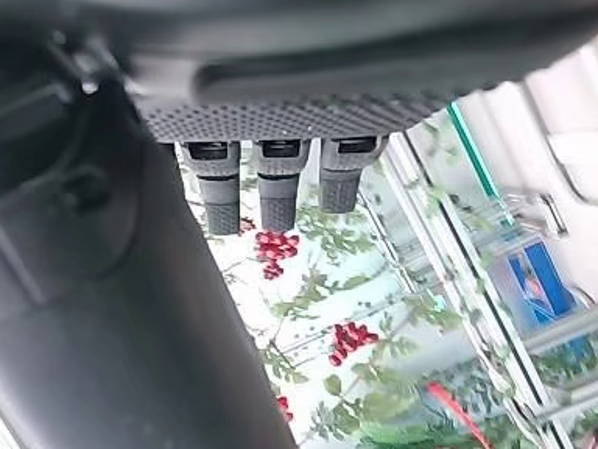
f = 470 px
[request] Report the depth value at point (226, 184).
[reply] Close to 0.159 m.
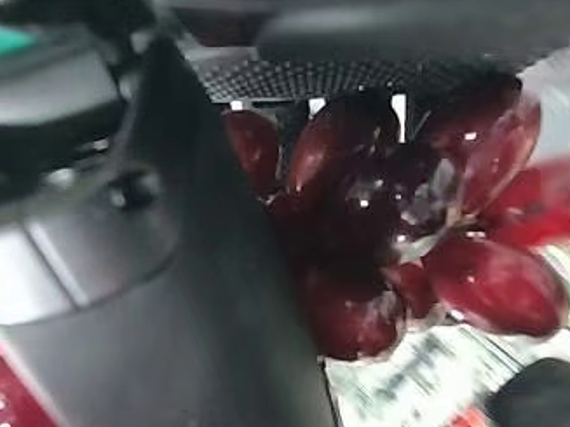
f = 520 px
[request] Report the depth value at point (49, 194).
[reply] Close to 0.052 m.
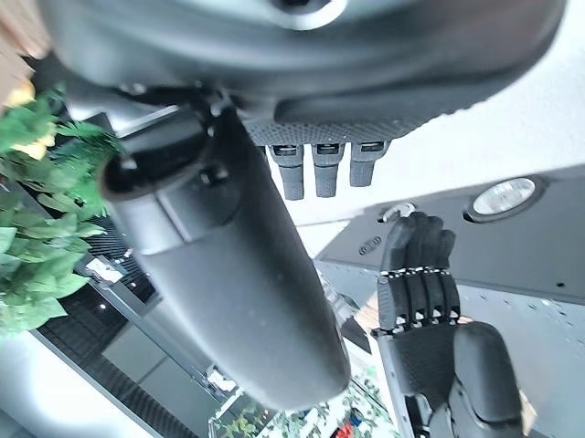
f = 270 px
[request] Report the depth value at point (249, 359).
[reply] Close to 0.070 m.
